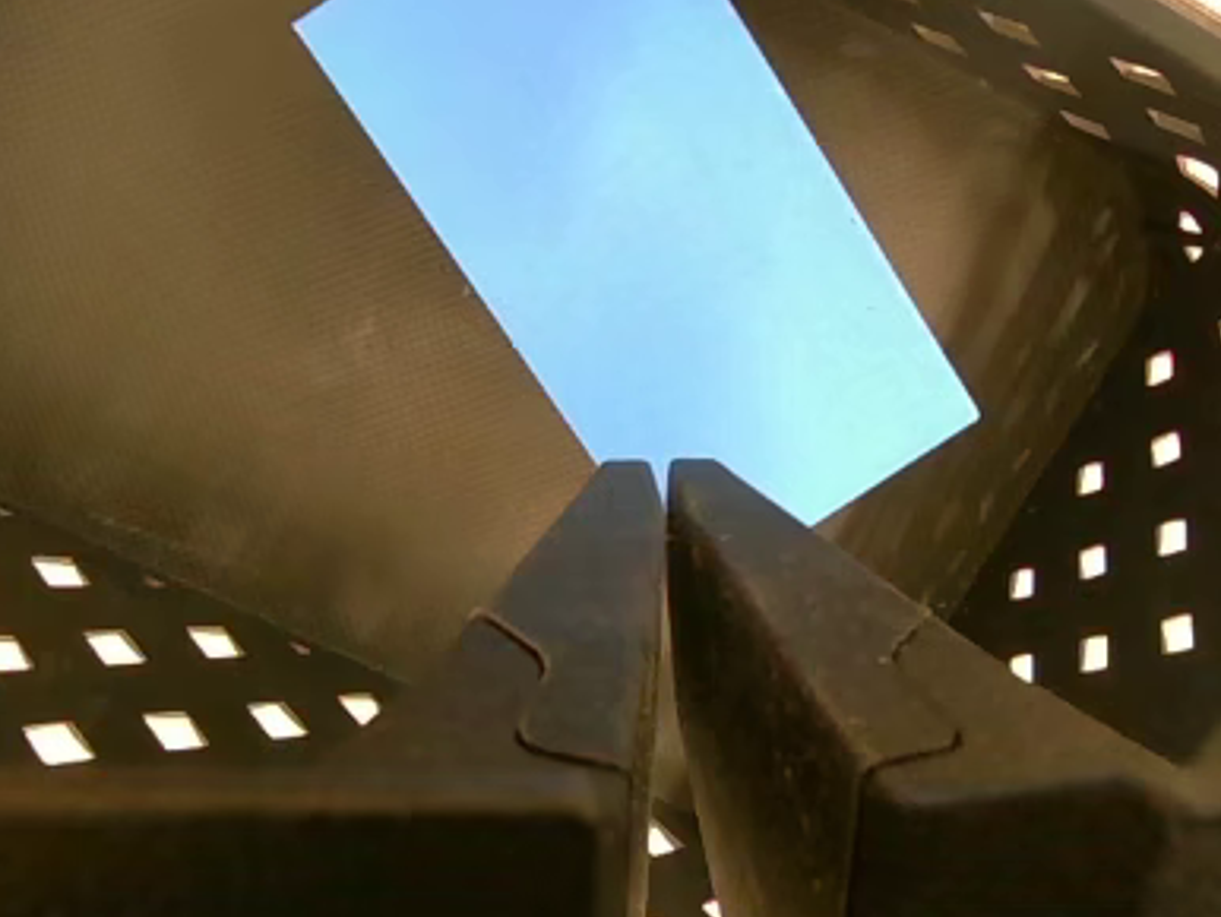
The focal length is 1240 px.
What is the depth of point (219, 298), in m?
0.208
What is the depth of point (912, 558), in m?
0.223
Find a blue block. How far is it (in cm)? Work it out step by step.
Pixel: (634, 184)
Endpoints: (493, 312), (795, 111)
Apparent size = √((795 - 493)² + (312 - 111)²) = 363 px
Actual size ≈ 4.6 cm
Distance = focal length · actual size / apparent size = 1240 · 4.6 / 363 = 15.7 cm
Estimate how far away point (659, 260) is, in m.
0.160
